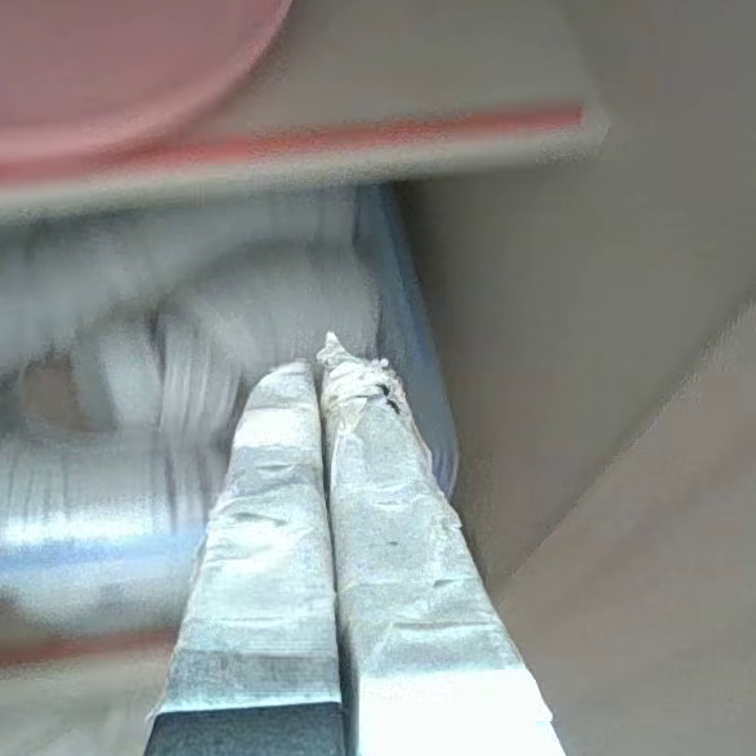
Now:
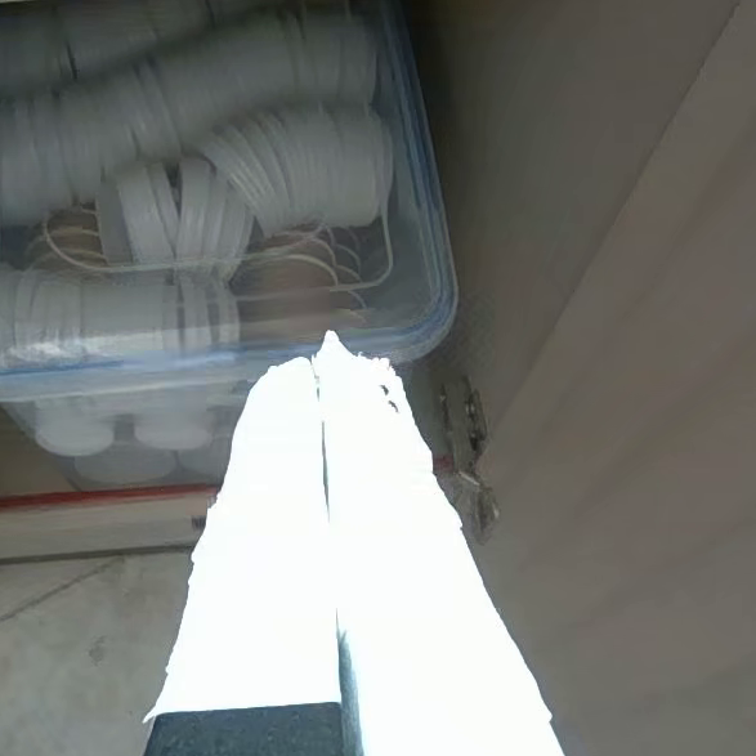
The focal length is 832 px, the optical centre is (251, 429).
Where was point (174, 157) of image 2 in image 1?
[155, 310]
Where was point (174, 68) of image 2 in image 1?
[149, 214]
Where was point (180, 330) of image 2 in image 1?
[171, 502]
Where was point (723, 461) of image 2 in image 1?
out of view
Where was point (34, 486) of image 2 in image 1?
[10, 633]
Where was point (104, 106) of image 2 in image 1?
[79, 255]
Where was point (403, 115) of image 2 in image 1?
[387, 260]
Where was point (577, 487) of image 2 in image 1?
[602, 673]
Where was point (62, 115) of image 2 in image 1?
[35, 265]
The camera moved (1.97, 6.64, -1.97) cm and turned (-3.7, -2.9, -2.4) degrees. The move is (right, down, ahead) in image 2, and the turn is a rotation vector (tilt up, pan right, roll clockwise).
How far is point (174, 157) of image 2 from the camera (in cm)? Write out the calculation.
In image 1: (155, 310)
Lens distortion: small
Corrected for the turn = (155, 310) rotated by (3.7, 2.9, 2.4) degrees = (203, 252)
Parallax in y = 252 - 157 = 95 px
Pixels from centre = 252 - 429 = -177 px
Depth = (focal length * move down - pixels from centre * move ahead) / parallax = (832 * 6.64 - (-177) * (-1.97)) / 95 = (5524.48 - 348.69) / 95 = 5175.79 / 95 = 54.5 cm
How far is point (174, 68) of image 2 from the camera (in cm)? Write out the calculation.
In image 1: (149, 214)
Lens distortion: small
Corrected for the turn = (149, 214) rotated by (3.7, 2.9, 2.4) degrees = (200, 154)
Parallax in y = 154 - 68 = 86 px
Pixels from centre = 154 - 429 = -275 px
Depth = (focal length * move down - pixels from centre * move ahead) / parallax = (832 * 6.64 - (-275) * (-1.97)) / 86 = (5524.48 - 541.75) / 86 = 4982.73 / 86 = 57.9 cm
